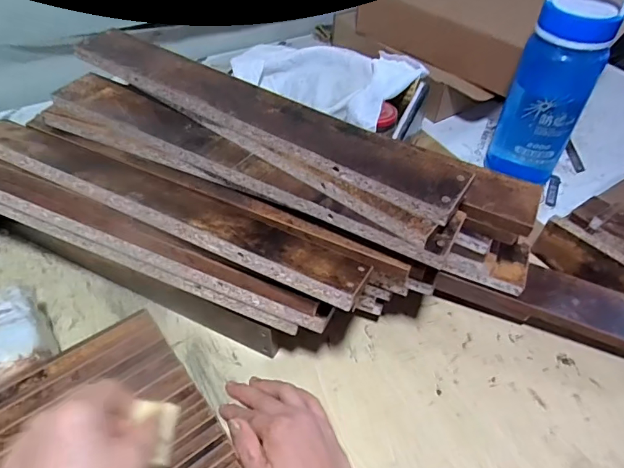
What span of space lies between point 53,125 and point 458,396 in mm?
538

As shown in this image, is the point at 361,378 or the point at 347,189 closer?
the point at 347,189

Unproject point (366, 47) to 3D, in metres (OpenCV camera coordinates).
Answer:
(0.114, -0.392, 0.960)

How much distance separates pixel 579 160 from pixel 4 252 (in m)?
0.91

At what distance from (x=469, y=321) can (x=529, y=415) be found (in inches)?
4.47

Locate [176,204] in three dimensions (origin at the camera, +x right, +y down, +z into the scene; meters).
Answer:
(-0.131, -0.029, 0.440)

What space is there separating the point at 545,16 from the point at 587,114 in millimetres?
416

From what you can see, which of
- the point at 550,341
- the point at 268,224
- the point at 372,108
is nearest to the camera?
the point at 268,224

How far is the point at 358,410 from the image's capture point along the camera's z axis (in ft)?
1.48

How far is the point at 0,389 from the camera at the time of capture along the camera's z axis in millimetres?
408

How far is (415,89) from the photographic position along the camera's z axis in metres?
0.70

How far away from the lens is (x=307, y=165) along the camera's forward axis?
0.42 m

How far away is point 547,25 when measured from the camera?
1.963 ft

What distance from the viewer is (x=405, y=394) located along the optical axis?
466mm

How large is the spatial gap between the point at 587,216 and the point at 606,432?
1.041 ft

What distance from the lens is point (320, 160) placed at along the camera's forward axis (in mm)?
413

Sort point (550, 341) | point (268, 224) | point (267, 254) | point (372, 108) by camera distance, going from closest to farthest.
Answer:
1. point (267, 254)
2. point (268, 224)
3. point (550, 341)
4. point (372, 108)

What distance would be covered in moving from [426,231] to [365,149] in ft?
0.32

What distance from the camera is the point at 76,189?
45.2 centimetres

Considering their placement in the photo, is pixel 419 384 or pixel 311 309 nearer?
pixel 311 309

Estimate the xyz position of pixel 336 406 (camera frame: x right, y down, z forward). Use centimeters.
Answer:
(2.4, 17.1, 45.5)

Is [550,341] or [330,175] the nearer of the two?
[330,175]

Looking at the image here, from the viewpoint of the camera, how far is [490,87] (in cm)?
78.4
